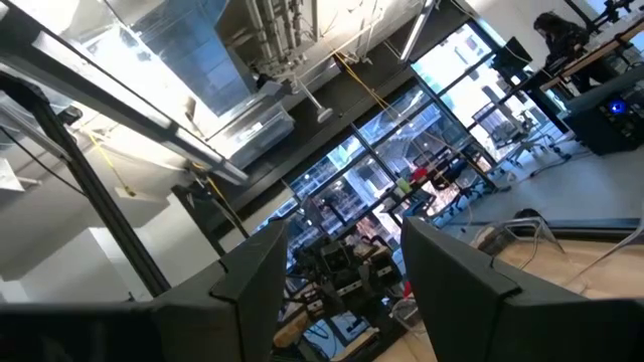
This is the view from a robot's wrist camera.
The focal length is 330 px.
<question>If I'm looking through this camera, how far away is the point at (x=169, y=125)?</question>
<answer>That's 114.0 inches.</answer>
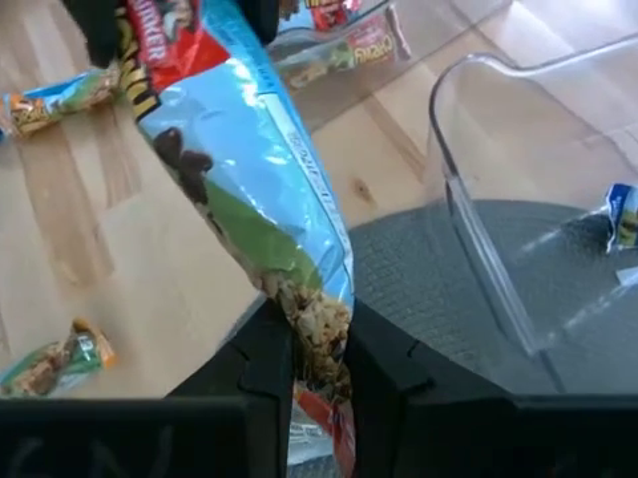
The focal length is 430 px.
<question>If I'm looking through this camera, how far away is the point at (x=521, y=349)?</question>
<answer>That's 9.9 inches.</answer>
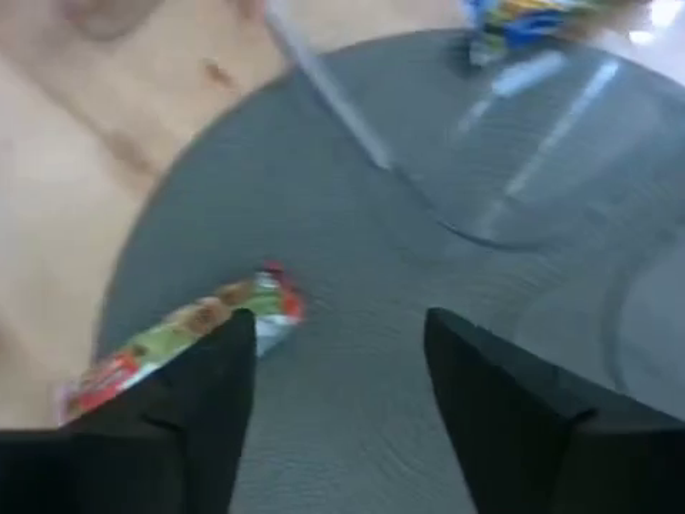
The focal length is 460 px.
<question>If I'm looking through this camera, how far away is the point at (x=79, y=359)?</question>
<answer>That's 9.2 inches.</answer>
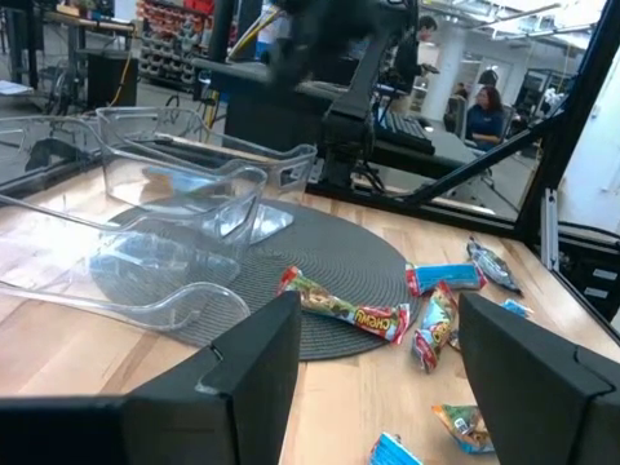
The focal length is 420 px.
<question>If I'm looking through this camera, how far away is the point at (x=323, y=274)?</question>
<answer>That's 15.1 inches.</answer>
